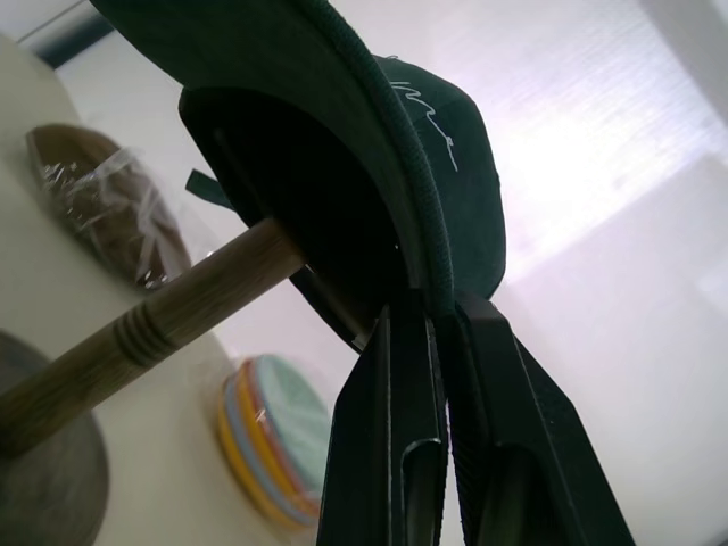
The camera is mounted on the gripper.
Looking at point (266, 29) and point (253, 465), what sits nearer the lens is point (266, 29).
Looking at point (586, 57) and point (181, 289), what sits nearer the lens is point (181, 289).
Looking at point (123, 357) and point (592, 496), what sits nearer the lens is point (592, 496).
From point (181, 289) to point (403, 365) it is 9.5 cm.
From the lens, point (403, 365) is about 7.0 cm away.
Going straight from point (123, 357) to point (592, 496) covers 13.0 cm.
The distance from point (253, 465) to point (266, 29) is 33.0 cm.
